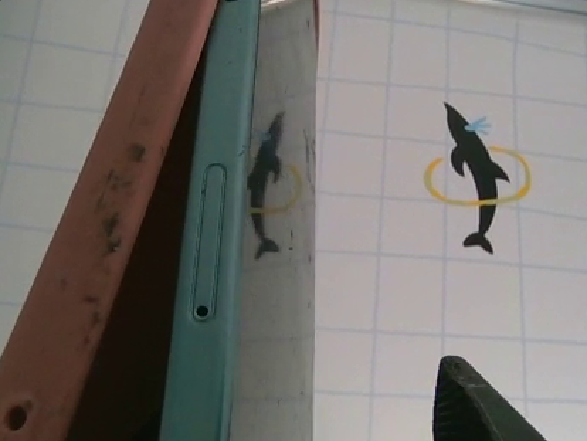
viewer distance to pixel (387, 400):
23.5 inches.
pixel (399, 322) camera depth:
24.3 inches.
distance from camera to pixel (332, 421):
23.1 inches.
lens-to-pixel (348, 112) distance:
26.0 inches.
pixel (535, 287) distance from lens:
25.2 inches.
